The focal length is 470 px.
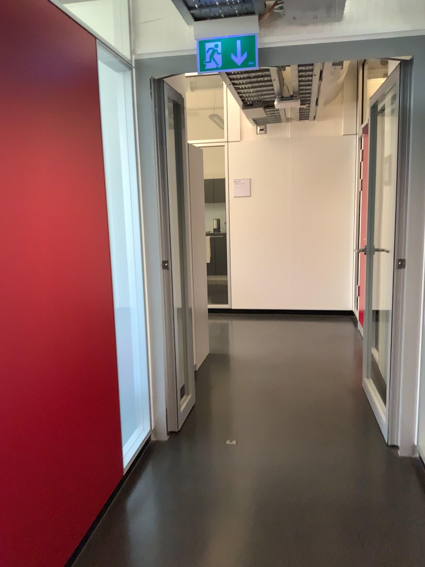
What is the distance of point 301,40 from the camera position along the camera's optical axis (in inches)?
92.3

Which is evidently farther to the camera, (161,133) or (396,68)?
(161,133)

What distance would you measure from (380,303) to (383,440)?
82cm

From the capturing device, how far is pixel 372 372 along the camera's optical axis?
2959 mm

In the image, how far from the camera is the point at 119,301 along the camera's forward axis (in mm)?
2596

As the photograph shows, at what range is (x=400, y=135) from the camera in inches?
95.4

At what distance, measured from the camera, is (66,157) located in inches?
71.3

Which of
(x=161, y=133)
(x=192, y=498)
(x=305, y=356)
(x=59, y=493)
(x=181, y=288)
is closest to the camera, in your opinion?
(x=59, y=493)

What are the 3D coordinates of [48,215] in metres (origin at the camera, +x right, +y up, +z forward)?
(-0.59, 0.24, 1.69)

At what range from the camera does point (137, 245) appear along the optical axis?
2.67 m

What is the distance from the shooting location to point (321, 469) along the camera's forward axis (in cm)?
250

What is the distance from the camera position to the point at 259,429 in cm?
295

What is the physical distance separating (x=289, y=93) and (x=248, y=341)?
2.40 metres

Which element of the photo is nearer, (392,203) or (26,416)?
(26,416)

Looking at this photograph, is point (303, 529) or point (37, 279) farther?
point (303, 529)

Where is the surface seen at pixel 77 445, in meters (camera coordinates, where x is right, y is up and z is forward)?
(-0.55, -0.66, 1.91)

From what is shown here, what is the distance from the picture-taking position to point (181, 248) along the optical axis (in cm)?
314

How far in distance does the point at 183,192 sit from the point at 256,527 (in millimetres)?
2116

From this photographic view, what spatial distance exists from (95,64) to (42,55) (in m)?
0.48

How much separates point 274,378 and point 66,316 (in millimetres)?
2332

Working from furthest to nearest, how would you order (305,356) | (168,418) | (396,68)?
(305,356)
(168,418)
(396,68)

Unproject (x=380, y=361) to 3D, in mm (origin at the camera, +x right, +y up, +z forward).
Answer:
(968, -458, 2727)

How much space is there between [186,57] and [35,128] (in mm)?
1187
